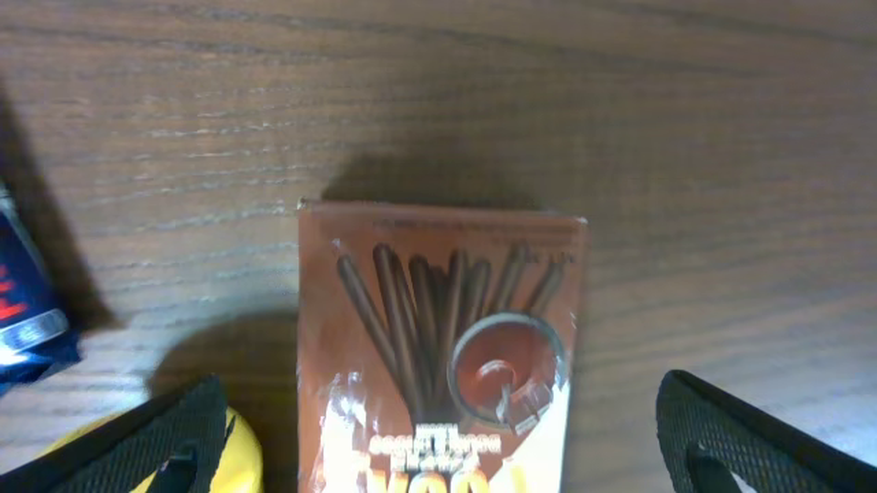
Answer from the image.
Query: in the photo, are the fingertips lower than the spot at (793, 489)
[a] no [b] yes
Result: [a] no
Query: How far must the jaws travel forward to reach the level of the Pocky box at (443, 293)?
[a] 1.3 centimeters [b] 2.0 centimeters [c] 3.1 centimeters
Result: [c] 3.1 centimeters
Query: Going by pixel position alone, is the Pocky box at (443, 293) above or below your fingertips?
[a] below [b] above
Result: [b] above
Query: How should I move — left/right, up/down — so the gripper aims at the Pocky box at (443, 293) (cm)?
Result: Right by 0.2 centimeters and up by 1.0 centimeters
